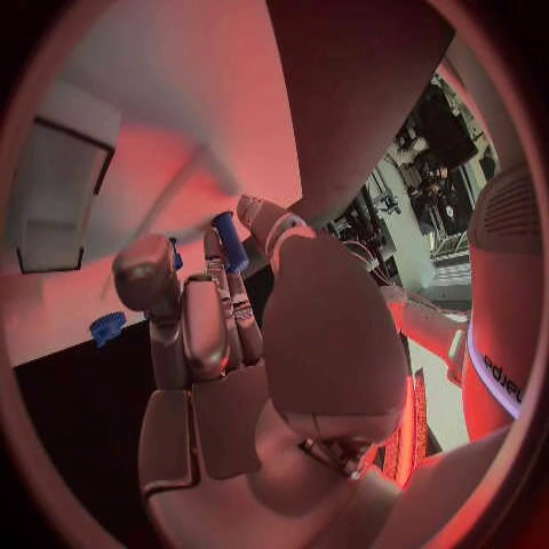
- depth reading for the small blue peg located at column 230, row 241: 13 cm.
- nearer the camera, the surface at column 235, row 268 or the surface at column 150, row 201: The surface at column 150, row 201.
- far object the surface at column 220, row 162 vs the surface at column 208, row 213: The surface at column 208, row 213.
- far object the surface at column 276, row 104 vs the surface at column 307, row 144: The surface at column 307, row 144.
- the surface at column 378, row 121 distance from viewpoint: 12 cm.
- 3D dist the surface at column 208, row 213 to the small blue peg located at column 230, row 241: 3 cm.
